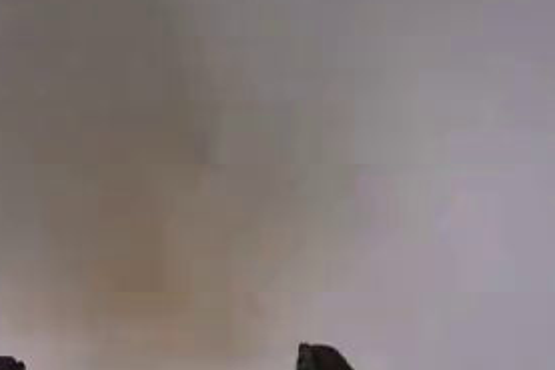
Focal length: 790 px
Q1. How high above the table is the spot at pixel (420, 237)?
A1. 0 mm

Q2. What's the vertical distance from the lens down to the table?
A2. 79 mm

